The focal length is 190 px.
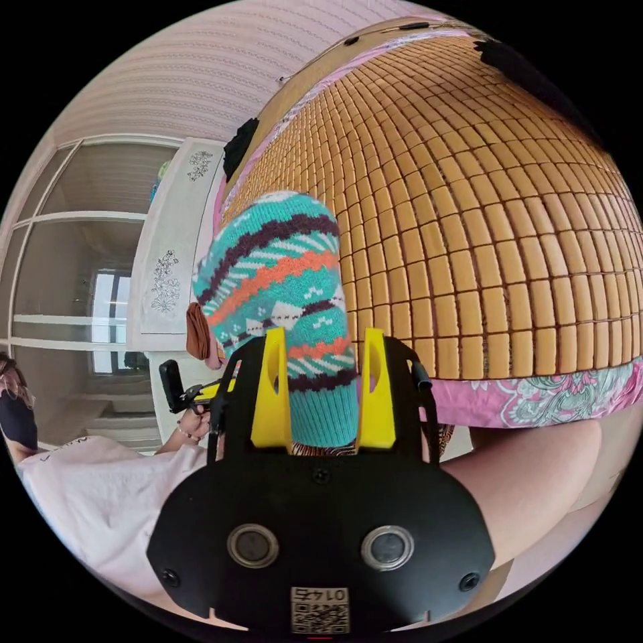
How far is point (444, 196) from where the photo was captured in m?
0.140

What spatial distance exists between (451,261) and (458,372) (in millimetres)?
100

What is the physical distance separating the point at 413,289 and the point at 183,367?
1302 mm

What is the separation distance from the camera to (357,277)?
227mm

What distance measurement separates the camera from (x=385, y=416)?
0.066m

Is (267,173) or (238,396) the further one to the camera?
(267,173)

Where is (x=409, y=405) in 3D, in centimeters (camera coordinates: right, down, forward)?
(3.5, 3.2, 6.9)

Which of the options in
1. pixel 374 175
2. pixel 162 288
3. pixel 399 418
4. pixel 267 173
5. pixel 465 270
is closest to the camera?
pixel 399 418

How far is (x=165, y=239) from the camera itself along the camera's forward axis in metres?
0.855

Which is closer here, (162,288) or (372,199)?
(372,199)

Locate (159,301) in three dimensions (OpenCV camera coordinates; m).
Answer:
(-0.971, -0.156, 0.865)

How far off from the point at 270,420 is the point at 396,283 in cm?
17.6

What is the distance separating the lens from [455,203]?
133mm

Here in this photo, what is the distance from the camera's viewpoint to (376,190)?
7.95 inches

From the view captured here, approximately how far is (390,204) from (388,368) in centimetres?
20.0

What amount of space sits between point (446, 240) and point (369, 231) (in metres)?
0.097

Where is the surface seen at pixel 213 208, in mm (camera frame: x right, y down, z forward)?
(-756, -815, 1016)

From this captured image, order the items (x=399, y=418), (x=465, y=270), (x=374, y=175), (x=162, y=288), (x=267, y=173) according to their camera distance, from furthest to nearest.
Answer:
(x=162, y=288)
(x=267, y=173)
(x=374, y=175)
(x=465, y=270)
(x=399, y=418)

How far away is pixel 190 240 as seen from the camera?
3.129ft

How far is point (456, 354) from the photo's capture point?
141 mm

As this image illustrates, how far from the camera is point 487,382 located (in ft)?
0.400

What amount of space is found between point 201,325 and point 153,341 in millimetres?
530

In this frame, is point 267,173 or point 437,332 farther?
point 267,173
